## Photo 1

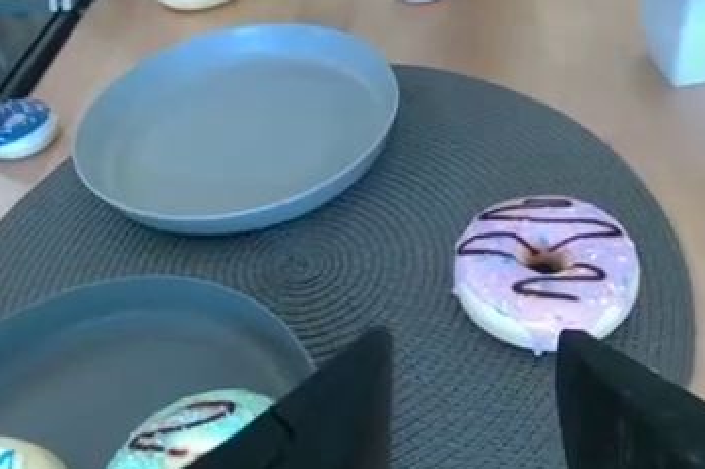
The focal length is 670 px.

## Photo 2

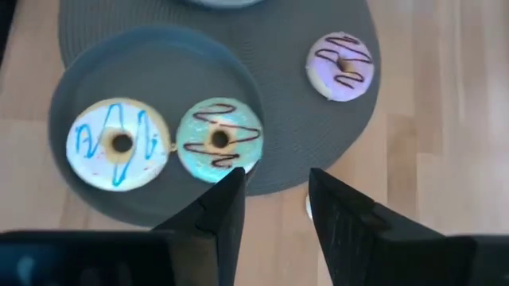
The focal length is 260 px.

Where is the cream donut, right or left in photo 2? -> left
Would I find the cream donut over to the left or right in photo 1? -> right
